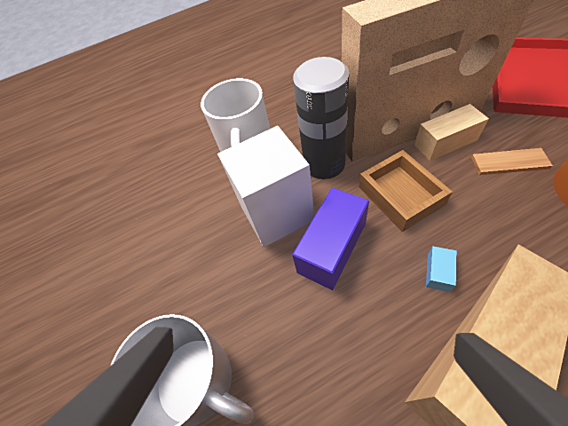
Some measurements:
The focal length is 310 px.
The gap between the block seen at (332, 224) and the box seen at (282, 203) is 0.012 metres.
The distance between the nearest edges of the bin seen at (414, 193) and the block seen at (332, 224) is 0.026 metres.
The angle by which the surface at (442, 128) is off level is 0°.
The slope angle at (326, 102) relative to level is 90°.
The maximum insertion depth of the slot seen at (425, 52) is 0.010 metres.
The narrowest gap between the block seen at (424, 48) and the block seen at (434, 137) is 0.004 metres.
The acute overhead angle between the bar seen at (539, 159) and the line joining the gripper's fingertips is 1°.
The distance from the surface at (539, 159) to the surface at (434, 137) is 0.123 metres.
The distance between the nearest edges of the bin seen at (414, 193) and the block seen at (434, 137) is 0.033 metres.
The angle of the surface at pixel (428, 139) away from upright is 1°.
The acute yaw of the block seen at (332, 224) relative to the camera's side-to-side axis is 60°.
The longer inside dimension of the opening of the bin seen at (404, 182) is 0.062 metres.
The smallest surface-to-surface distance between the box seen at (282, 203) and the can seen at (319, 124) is 0.027 metres.
